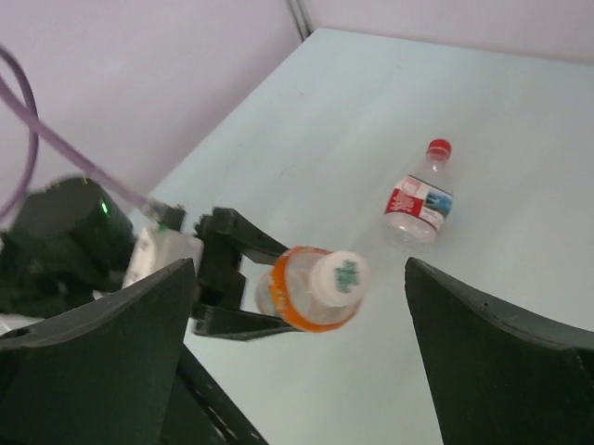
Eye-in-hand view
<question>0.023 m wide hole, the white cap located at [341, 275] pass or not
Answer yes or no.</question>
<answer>No.</answer>
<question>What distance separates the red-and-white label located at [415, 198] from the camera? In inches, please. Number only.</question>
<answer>18.6</answer>
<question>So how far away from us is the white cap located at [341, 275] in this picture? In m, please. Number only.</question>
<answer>0.210</answer>
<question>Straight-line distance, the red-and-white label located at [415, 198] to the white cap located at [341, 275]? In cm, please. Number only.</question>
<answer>29.9</answer>
